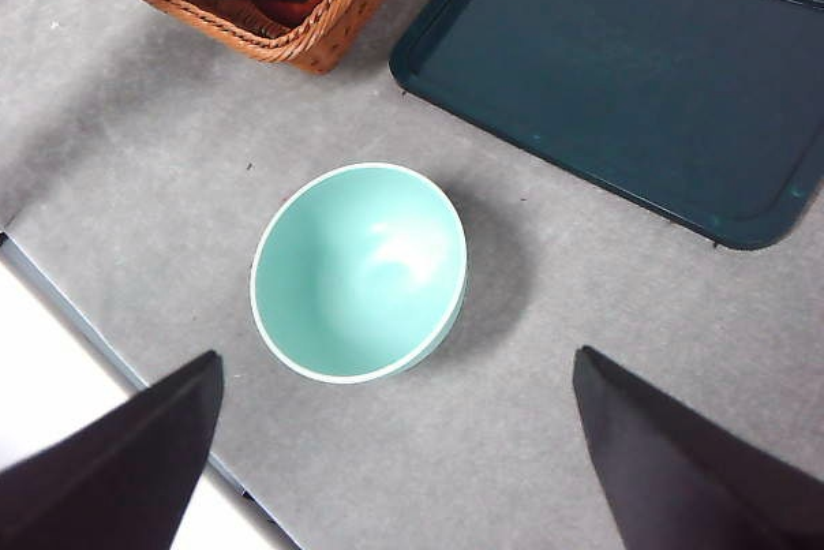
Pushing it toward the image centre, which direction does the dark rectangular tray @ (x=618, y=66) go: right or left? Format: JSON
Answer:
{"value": "left"}
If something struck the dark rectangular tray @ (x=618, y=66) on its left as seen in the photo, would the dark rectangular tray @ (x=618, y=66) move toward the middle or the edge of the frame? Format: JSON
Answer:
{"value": "the edge"}
